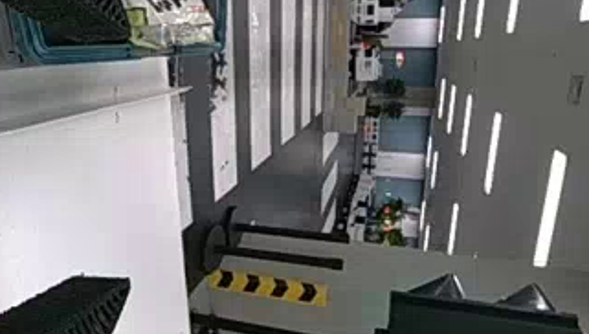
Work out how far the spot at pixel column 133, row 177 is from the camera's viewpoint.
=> 23.1 inches from the camera.
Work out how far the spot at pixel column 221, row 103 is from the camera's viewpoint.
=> 105.6 inches from the camera.
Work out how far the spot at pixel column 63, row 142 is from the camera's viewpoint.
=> 17.9 inches from the camera.
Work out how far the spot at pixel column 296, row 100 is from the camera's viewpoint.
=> 186.5 inches from the camera.
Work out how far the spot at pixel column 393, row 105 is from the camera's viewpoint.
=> 564.1 inches from the camera.
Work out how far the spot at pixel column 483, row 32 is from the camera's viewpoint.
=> 294.6 inches from the camera.
